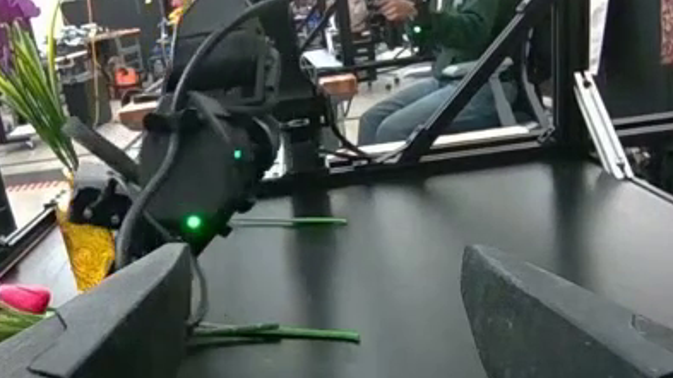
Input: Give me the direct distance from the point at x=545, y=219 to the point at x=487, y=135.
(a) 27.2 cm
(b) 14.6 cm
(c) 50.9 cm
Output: a
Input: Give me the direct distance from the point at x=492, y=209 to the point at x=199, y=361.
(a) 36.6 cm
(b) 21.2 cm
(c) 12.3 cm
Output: a
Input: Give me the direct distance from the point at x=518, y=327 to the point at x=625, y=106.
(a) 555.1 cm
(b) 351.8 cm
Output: b
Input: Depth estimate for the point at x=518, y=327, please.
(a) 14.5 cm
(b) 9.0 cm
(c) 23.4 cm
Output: b
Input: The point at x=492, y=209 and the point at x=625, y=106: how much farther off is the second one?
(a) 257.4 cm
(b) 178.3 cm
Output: a
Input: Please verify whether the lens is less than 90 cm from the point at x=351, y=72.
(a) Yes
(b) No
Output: b
